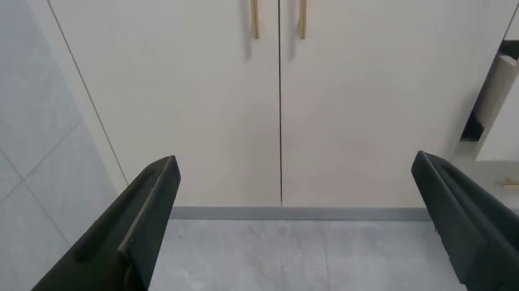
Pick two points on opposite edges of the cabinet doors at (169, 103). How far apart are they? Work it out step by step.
Actual size ~ 39.6 cm
Edges: (94, 103), (279, 103)
Size in the image = 279 - 94 = 185 px
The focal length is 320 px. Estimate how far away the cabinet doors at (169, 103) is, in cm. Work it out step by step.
Depth = focal length * actual size / size in the image = 320 * 39.6 / 185 = 68.5 cm
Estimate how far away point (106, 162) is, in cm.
77.1
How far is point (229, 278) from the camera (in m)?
0.845
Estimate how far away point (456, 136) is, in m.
0.719
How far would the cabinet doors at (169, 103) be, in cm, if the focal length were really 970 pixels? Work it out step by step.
Depth = focal length * actual size / size in the image = 970 * 39.6 / 185 = 207.6 cm
